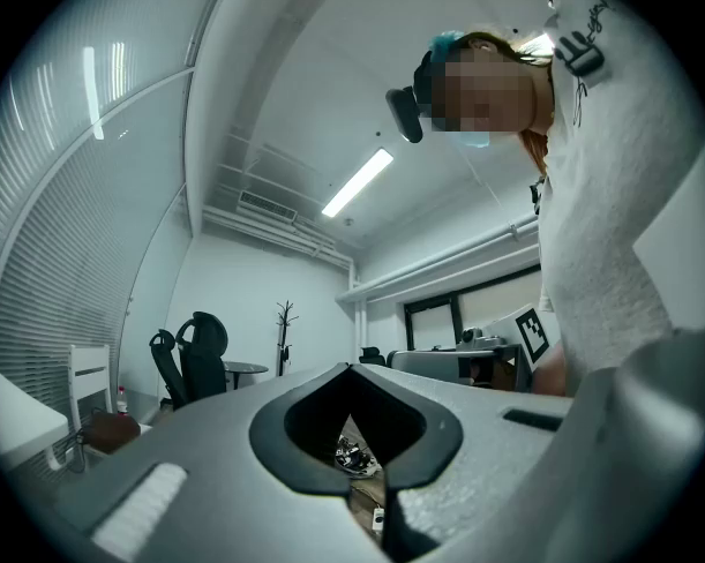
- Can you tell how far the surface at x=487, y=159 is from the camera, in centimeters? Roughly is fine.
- approximately 187 centimeters
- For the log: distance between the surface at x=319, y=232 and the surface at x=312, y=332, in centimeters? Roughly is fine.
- approximately 204 centimeters
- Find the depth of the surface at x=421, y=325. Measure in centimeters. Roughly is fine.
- approximately 294 centimeters
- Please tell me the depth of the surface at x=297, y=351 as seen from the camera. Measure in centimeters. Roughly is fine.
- approximately 289 centimeters
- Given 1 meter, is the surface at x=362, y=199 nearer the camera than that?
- no
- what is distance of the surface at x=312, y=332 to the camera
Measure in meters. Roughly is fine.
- approximately 3.20 meters
